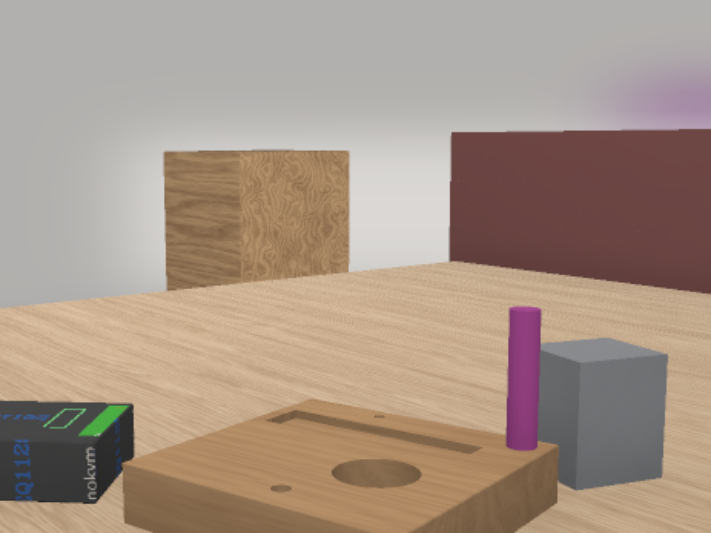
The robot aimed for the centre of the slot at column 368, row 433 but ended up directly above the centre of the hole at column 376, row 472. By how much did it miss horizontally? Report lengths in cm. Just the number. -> 5.8
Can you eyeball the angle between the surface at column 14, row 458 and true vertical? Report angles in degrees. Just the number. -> 0
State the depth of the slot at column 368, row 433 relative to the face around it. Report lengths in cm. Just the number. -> 0.4
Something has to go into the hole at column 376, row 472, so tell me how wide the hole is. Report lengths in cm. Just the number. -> 3.8
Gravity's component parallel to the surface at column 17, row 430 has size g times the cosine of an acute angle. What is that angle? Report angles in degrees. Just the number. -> 90
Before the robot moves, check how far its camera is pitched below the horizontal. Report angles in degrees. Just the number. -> 7
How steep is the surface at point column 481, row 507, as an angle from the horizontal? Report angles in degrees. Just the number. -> 90
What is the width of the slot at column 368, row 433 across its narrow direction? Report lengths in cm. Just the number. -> 2.5
